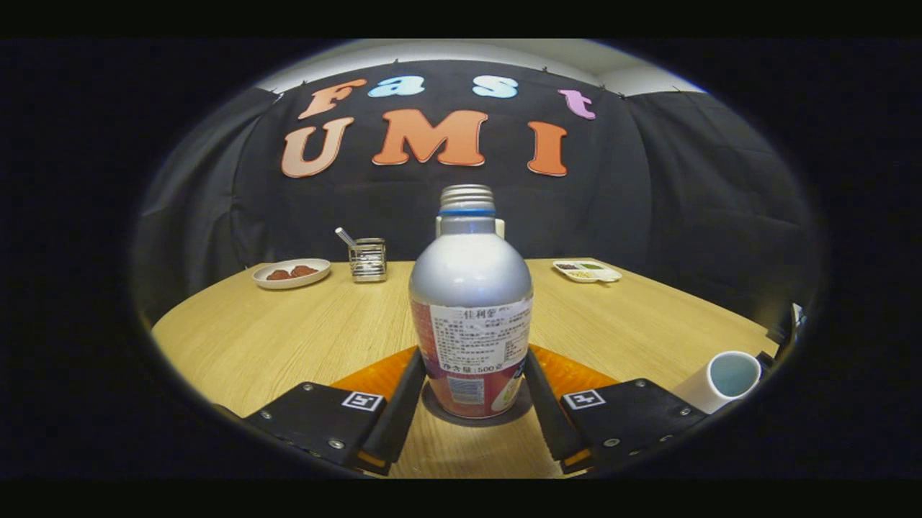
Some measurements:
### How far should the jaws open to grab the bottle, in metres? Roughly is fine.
Best guess: 0.06 m.

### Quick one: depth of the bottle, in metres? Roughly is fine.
About 0.10 m from the camera.

